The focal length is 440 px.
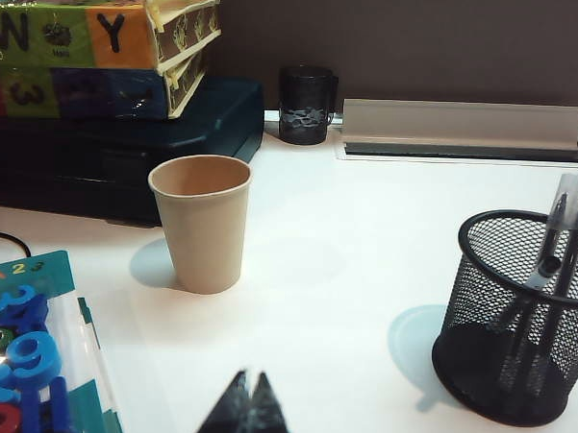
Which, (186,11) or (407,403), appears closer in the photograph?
(407,403)

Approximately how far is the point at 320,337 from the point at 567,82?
624mm

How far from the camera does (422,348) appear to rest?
306 mm

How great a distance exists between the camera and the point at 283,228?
43.9cm

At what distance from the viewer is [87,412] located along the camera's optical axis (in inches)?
8.04

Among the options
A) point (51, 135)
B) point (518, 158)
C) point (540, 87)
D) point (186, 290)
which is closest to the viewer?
point (186, 290)

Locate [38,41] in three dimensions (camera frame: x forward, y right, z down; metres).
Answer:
(0.380, -0.216, -0.151)

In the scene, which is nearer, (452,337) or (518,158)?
(452,337)

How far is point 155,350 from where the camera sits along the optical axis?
0.30 metres

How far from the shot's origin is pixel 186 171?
1.156 ft

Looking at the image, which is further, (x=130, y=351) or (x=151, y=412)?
(x=130, y=351)

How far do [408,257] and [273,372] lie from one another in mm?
180

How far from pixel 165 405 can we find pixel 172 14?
0.33 meters

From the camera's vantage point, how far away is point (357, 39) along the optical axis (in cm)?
65.2

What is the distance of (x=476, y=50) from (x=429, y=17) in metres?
0.09

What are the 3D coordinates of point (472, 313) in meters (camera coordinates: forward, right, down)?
(0.248, 0.104, 0.055)

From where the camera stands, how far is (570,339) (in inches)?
8.77

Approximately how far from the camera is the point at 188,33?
18.68 inches

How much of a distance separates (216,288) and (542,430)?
236 millimetres

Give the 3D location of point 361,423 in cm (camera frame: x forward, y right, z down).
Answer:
(25.4, 4.2, 12.0)

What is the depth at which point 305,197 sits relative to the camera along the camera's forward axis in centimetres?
50.3

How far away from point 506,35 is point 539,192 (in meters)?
0.27

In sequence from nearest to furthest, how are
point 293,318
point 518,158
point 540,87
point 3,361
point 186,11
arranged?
point 3,361
point 293,318
point 186,11
point 518,158
point 540,87
